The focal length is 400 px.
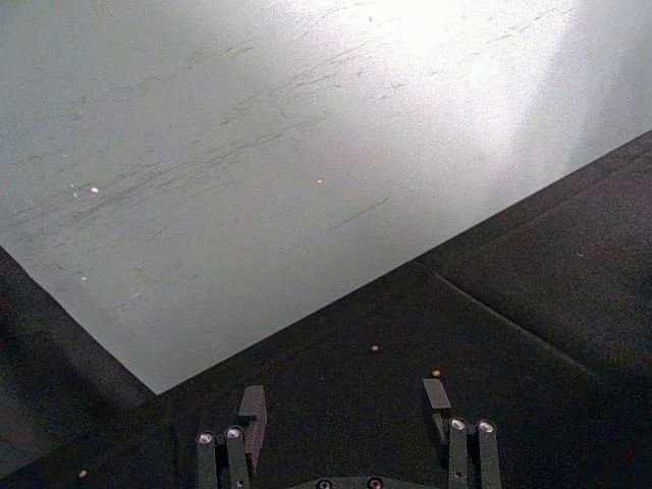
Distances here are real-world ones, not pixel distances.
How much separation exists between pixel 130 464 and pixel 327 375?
0.180 metres

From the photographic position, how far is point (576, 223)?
1.329 feet

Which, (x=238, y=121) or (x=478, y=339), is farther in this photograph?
(x=238, y=121)

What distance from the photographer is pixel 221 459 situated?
13.8 centimetres

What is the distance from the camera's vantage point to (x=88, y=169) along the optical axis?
0.575 m

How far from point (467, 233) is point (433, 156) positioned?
0.345 meters

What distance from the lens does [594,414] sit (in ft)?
0.824

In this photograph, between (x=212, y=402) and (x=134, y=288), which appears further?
(x=134, y=288)

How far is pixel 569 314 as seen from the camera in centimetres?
31.5

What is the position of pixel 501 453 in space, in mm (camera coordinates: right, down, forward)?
(107, 133, 245)

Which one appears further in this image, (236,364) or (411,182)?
(411,182)

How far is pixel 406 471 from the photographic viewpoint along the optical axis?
0.251m

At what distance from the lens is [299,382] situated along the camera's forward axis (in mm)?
342

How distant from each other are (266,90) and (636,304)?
53.6 cm

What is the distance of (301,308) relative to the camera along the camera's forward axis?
30.00 inches

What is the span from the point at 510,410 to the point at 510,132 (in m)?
0.667

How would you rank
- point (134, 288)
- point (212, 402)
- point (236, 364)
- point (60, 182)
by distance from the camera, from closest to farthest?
point (212, 402) → point (236, 364) → point (60, 182) → point (134, 288)

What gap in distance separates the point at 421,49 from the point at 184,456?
67.3 centimetres

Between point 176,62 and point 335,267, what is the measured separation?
427 mm

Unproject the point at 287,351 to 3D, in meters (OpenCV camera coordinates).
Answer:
(-0.038, 0.108, 0.382)

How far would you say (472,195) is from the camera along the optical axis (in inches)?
31.90

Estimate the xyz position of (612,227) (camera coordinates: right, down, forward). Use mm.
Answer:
(276, -10, 384)

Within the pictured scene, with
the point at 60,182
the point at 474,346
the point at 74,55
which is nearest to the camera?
the point at 474,346
